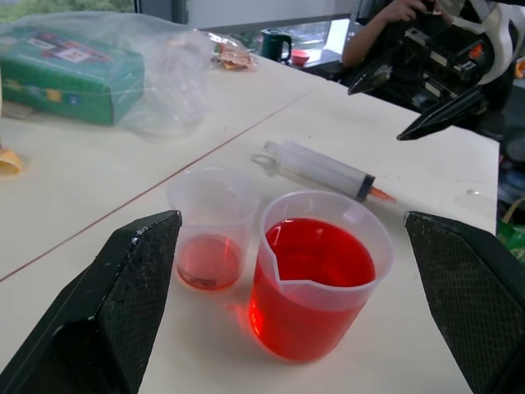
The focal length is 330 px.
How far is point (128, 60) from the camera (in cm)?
47.4
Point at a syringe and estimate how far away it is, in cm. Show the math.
Location: (321, 167)
Edges: (264, 145), (395, 200)
Span in pixels = √((395 − 264)² + (200 − 145)²) = 142 px
Actual span ≈ 19.4 cm
Distance = focal length × actual span / span in pixels = 330 × 19.4 / 142 = 45.1 cm
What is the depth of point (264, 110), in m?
0.566
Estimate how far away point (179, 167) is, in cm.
40.7
